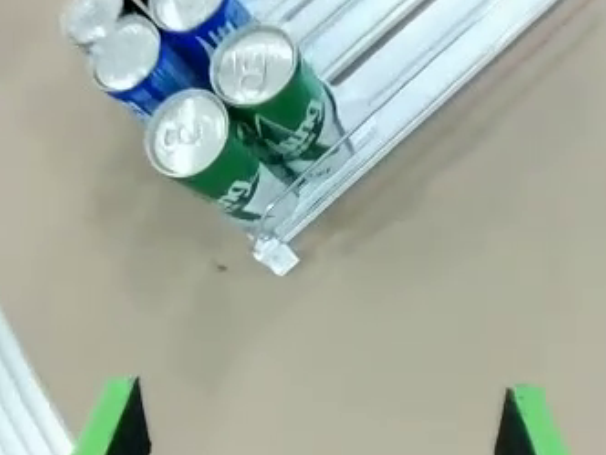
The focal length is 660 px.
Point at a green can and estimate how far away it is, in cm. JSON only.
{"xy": [261, 77], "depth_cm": 35.6}
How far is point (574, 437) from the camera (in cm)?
38.8
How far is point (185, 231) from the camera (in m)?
0.507
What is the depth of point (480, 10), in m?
0.474
